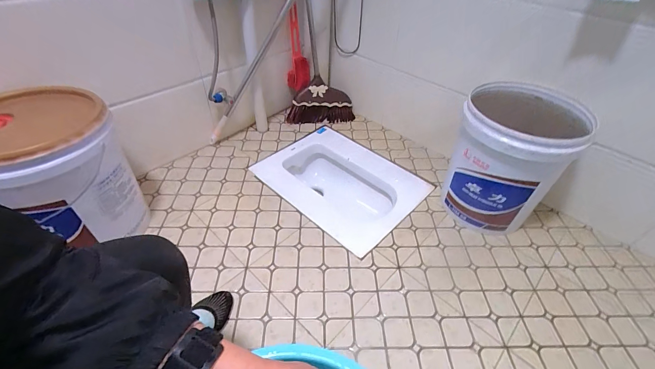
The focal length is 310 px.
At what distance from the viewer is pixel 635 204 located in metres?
0.906

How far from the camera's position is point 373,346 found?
0.734m

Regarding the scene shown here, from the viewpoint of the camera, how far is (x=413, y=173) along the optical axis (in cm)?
122.3

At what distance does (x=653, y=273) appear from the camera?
0.895 meters

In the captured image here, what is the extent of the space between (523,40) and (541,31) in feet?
0.201

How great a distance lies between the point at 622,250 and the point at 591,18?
68.6 cm

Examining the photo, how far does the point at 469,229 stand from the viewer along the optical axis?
997 mm

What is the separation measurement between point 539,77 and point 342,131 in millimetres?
808

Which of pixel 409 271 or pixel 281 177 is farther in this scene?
pixel 281 177

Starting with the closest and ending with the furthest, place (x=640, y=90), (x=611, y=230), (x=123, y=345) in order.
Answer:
(x=123, y=345) → (x=640, y=90) → (x=611, y=230)

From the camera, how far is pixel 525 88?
87.6cm

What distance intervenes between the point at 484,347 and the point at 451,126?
121.6 centimetres

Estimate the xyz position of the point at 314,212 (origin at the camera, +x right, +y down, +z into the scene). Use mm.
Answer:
(-58, 123, 1383)

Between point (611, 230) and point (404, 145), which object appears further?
point (404, 145)

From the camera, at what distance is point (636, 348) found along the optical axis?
74.1 cm

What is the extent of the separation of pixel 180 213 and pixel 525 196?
3.445 ft

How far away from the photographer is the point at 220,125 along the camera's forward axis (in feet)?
4.624

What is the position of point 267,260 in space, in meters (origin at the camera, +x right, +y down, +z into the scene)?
(-0.177, 0.223, 0.906)

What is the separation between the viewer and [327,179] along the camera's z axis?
1.399 metres

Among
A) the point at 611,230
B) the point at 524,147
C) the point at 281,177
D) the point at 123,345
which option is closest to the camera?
the point at 123,345

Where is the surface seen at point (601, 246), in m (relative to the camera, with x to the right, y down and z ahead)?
(0.852, 0.193, 0.965)

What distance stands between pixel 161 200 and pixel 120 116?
361 mm

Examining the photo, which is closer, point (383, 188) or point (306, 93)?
point (383, 188)
